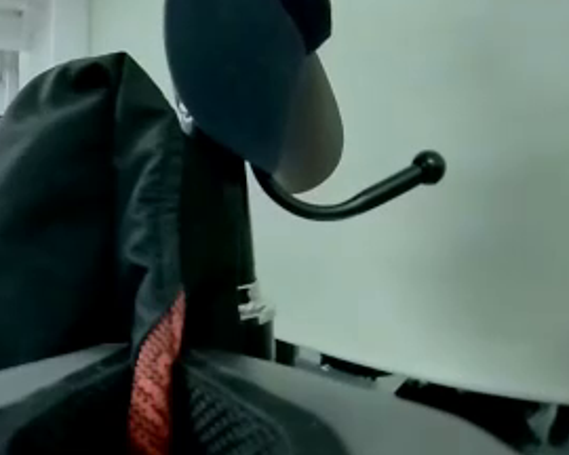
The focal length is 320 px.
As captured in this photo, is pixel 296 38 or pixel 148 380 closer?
pixel 148 380

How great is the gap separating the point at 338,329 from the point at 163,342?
1.763 feet

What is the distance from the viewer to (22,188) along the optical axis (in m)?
0.09

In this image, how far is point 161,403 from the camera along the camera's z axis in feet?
0.28

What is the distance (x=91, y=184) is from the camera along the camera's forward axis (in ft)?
0.32

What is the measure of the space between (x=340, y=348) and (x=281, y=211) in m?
0.28

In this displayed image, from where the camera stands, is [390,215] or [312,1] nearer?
[312,1]

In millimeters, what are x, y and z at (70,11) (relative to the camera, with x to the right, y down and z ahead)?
(-1122, -1248, 1265)

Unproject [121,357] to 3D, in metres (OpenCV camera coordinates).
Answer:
(-0.048, 0.043, 0.088)

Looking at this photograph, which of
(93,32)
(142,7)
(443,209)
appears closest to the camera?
(443,209)

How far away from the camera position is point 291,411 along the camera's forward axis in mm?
73

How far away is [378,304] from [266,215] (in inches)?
10.80

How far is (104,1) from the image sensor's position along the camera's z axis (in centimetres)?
119.5

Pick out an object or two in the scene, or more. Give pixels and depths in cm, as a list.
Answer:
- red strip [152, 407]: 8.4 cm

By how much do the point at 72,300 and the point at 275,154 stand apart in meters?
0.12

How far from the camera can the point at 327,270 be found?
0.60 m

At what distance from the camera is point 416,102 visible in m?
0.47

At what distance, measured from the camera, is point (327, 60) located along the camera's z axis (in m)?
0.55
